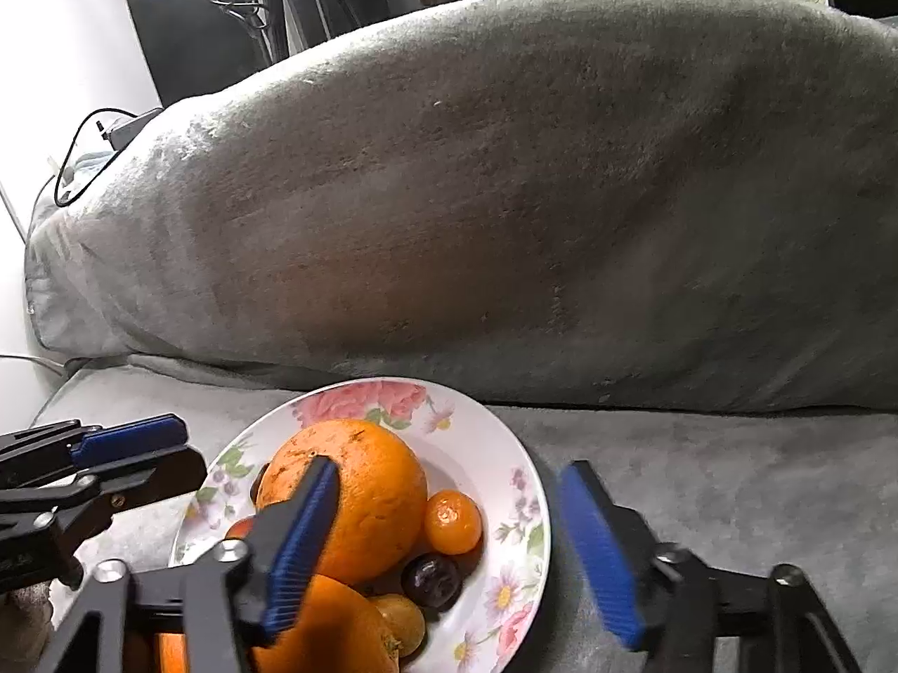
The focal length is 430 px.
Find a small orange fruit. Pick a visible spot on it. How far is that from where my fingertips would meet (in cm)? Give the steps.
Where the fingertips would meet: at (450, 474), depth ≈ 12.9 cm
Small orange fruit: at (453, 522), depth ≈ 15.6 cm
Ahead = object depth - fingertip depth = 15.6 - 12.9 = 2.7 cm
Right of the fingertips ≈ 0.1 cm
Down from the fingertips ≈ 2.7 cm
Total distance = √(ahead² + right² + down²) = √(2.7² + 0.1² + 2.7²) = 3.8 cm
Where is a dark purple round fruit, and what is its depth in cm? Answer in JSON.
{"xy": [430, 579], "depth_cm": 14.9}
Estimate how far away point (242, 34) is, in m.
0.707
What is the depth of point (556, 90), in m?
0.122
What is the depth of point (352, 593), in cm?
11.2
